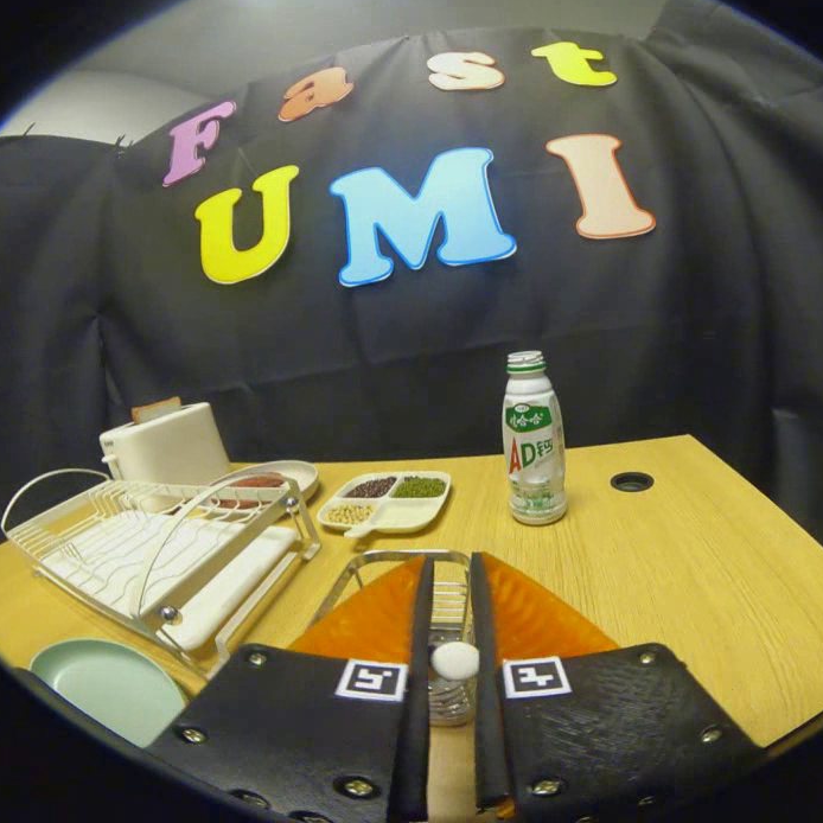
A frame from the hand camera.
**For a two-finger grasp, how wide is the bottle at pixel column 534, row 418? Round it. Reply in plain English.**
My estimate is 6 cm.

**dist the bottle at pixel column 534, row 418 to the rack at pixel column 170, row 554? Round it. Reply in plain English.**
~44 cm

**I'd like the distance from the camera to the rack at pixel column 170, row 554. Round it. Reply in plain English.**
It's roughly 32 cm from the lens.

